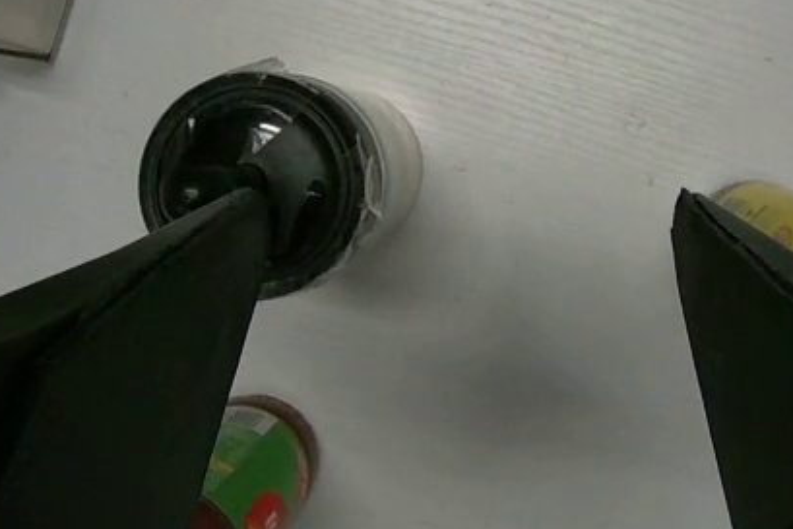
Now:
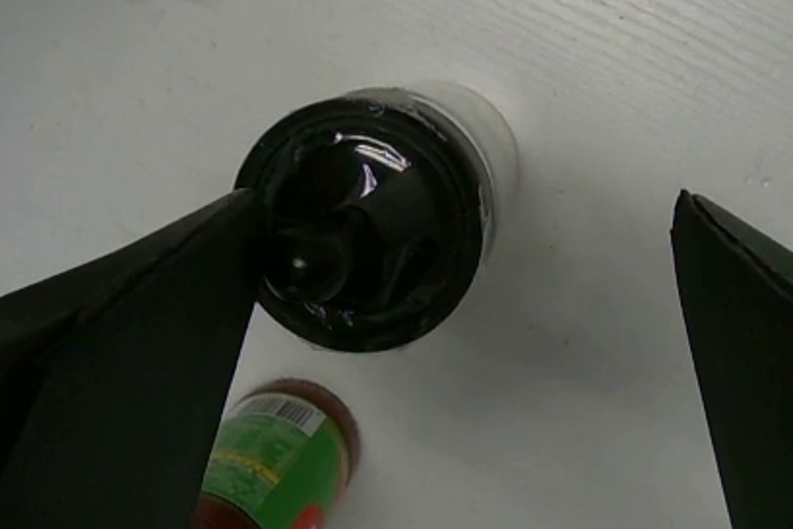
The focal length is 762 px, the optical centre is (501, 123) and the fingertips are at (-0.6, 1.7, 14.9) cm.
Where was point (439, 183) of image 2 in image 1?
[317, 130]
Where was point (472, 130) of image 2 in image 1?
[361, 110]
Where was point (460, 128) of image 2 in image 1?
[341, 98]
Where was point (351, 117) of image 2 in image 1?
[235, 89]
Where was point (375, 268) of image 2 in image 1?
[274, 217]
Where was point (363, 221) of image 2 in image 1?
[258, 175]
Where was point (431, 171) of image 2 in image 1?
[309, 122]
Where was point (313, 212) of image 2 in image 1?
[207, 162]
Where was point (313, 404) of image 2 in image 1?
[264, 410]
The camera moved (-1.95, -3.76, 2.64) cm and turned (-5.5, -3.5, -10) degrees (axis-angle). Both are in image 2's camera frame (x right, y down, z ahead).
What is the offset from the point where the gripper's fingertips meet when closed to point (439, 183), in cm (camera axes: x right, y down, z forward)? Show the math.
Same point in image 1: (317, 130)
Lens distortion: small
With the camera's turn undone = (317, 130) rotated by (5.5, 3.5, 10) degrees = (372, 30)
Disparity in y = 30 - 183 = -153 px
Pixels from centre = 30 - 123 = -93 px
Depth = (focal length * move down - pixels from centre * move ahead) / disparity = (762 * (-3.76) - (-93) * 2.64) / (-153) = (-2865.12 - (-245.52)) / (-153) = -2619.6 / (-153) = 17.1 cm
Right of the camera = (x - centre x) * depth / focal length = (439 - 501) * 17.1 / 762 = -1.4 cm
Down from the camera = (y - centre y) * depth / focal length = (183 - 123) * 17.1 / 762 = 1.3 cm
From the fingertips = (right, down, depth) - fingertips = (-1.4, 1.3, 17.1) - (-0.6, 1.7, 14.9) = (-0.8, -0.4, 2.2) cm
Between the fingers? no
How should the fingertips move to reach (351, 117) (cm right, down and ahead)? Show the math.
Same point in image 1: (235, 89)
Lens distortion: small
With the camera's turn undone = (235, 89) rotated by (5.5, 3.5, 10) degrees = (299, -25)
Disparity in y = -25 - 117 = -142 px
Pixels from centre = -25 - 123 = -148 px
Depth = (focal length * move down - pixels from centre * move ahead) / disparity = (762 * (-3.76) - (-148) * 2.64) / (-142) = (-2865.12 - (-390.72)) / (-142) = -2474.4 / (-142) = 17.4 cm
Right of the camera = (x - centre x) * depth / focal length = (351 - 501) * 17.4 / 762 = -3.4 cm
Down from the camera = (y - centre y) * depth / focal length = (117 - 123) * 17.4 / 762 = -0.1 cm
From the fingertips = (right, down, depth) - fingertips = (-3.4, -0.1, 17.4) - (-0.6, 1.7, 14.9) = (-2.8, -1.8, 2.5) cm
Between the fingers? no
